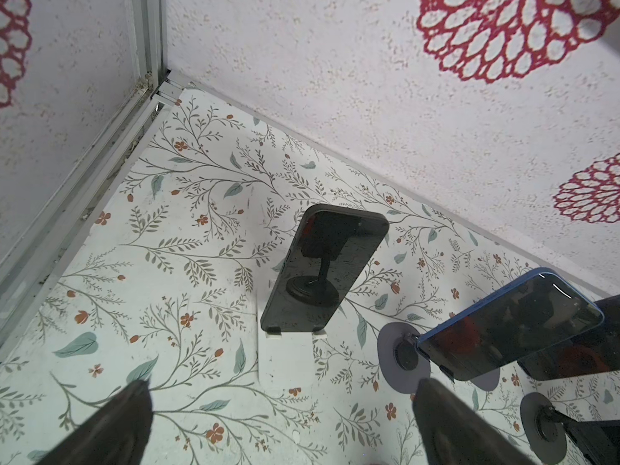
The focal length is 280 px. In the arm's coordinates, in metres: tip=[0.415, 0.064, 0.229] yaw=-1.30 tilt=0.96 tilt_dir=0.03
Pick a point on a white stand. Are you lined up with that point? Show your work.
White stand: at (287, 349)
Going straight down, the gripper lands at: (219, 384)
Error right in the picture ≈ 0.069 m
Error up in the picture ≈ 0.033 m
Picture right, in the arm's axes = (cos(yaw), sin(yaw)) = (cos(-1.30), sin(-1.30)) = (0.267, -0.964)
Picture up, in the arm's axes = (-sin(yaw), cos(yaw)) = (0.964, 0.267)
Move = error right · picture right + error up · picture up = 0.069 · (0.267, -0.964) + 0.033 · (0.964, 0.267) = (0.050, -0.058) m
Goal = tip + move = (0.415, 0.064) + (0.050, -0.058) = (0.465, 0.006) m
Distance to move = √(0.050² + (-0.058)²) = 0.077 m
Lined up (within 0.02 m)? 0.077 ≥ 0.02, so no
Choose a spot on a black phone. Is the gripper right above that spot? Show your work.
Black phone: at (618, 352)
Going straight down, the gripper lands at: (219, 384)
Error right in the picture ≈ 0.397 m
Error up in the picture ≈ 0.028 m
Picture right, in the arm's axes = (cos(yaw), sin(yaw)) = (cos(-1.30), sin(-1.30)) = (0.267, -0.964)
Picture up, in the arm's axes = (-sin(yaw), cos(yaw)) = (0.964, 0.267)
Move = error right · picture right + error up · picture up = 0.397 · (0.267, -0.964) + 0.028 · (0.964, 0.267) = (0.133, -0.375) m
Goal = tip + move = (0.415, 0.064) + (0.133, -0.375) = (0.548, -0.311) m
Distance to move = √(0.133² + (-0.375)²) = 0.398 m
Lined up (within 0.02 m)? 0.398 ≥ 0.02, so no
